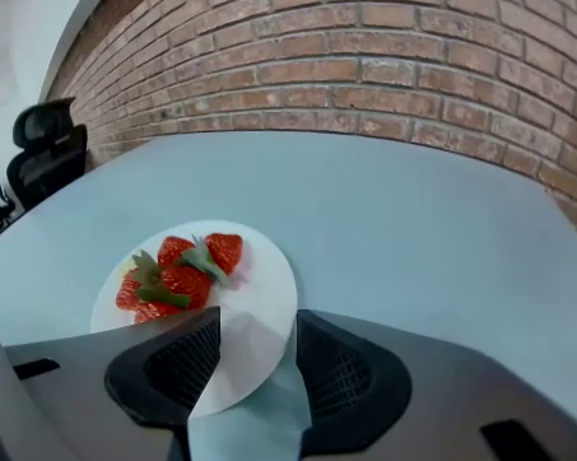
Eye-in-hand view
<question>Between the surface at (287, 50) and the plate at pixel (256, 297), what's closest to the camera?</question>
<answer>plate at pixel (256, 297)</answer>
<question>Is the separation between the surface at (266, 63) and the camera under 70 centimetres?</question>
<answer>yes</answer>
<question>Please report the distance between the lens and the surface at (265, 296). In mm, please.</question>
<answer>128</answer>
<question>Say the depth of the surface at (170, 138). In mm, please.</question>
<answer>550</answer>
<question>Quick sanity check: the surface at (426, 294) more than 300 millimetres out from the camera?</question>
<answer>no</answer>
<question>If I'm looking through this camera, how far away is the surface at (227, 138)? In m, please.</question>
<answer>0.466</answer>
